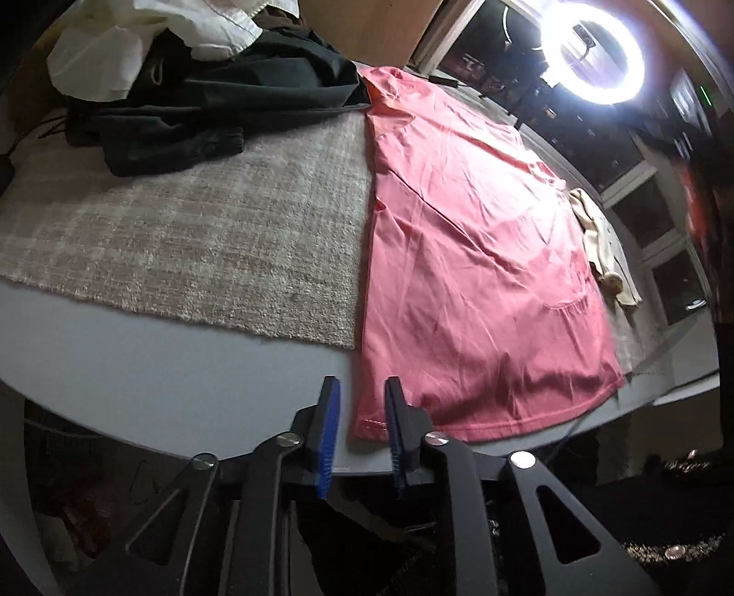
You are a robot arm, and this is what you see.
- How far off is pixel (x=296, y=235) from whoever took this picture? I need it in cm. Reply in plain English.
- Seen from the camera, pixel (x=296, y=235) lies at a depth of 19.7 centimetres.
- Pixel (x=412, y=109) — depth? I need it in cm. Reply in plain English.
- Pixel (x=412, y=109) appears at a camera distance of 36.8 centimetres.
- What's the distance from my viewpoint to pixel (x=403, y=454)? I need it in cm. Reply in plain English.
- The distance from the camera to pixel (x=403, y=454) is 7.3 centimetres.
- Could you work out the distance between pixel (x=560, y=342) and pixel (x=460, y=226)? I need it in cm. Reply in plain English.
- Going straight from pixel (x=560, y=342) to pixel (x=460, y=226) covers 17.8 centimetres.
